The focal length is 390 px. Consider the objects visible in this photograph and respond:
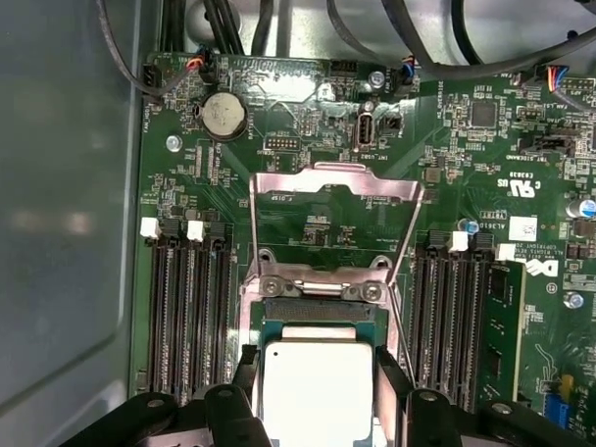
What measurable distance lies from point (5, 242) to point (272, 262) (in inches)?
4.17

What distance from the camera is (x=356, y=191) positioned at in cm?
14.0

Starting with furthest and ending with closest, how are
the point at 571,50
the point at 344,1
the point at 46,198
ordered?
the point at 344,1, the point at 571,50, the point at 46,198

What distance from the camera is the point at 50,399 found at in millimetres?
131

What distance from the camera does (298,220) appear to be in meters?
0.187

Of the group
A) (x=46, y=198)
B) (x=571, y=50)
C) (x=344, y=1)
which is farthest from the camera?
(x=344, y=1)

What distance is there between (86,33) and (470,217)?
0.589 feet

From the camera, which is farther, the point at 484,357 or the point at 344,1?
the point at 344,1

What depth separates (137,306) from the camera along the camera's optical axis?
0.186 metres

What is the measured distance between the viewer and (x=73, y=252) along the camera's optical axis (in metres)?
0.141

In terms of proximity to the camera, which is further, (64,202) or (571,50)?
(571,50)

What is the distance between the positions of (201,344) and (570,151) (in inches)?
7.79

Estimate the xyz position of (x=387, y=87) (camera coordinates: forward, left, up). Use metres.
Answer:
(0.186, -0.043, 0.065)

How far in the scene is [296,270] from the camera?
0.597ft

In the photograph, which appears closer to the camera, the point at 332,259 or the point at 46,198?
the point at 46,198

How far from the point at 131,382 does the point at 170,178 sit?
0.333 ft

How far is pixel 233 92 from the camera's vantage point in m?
0.186

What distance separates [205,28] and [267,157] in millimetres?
78

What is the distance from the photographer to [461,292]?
0.183 m

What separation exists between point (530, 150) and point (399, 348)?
11.3 centimetres

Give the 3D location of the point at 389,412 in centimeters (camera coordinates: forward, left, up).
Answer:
(12.0, -2.9, -5.9)

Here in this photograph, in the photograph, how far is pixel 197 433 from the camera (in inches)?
3.73

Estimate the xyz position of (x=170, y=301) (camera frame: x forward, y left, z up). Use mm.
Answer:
(186, 62, -38)
